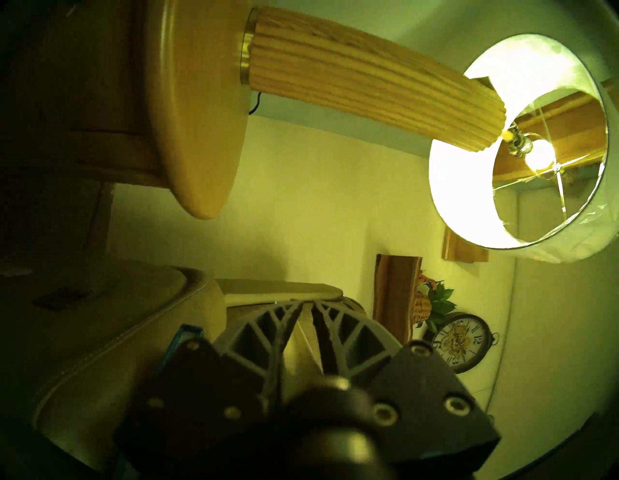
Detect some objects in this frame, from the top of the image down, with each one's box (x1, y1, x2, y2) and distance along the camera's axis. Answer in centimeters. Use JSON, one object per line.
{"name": "brown wooden shelf", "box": [442, 227, 489, 263], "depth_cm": 131.5}
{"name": "brown wooden shelf", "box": [373, 254, 422, 344], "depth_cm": 113.9}
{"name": "green potted plant", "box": [426, 281, 456, 333], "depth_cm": 114.3}
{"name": "round wall clock", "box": [423, 312, 494, 374], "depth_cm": 132.2}

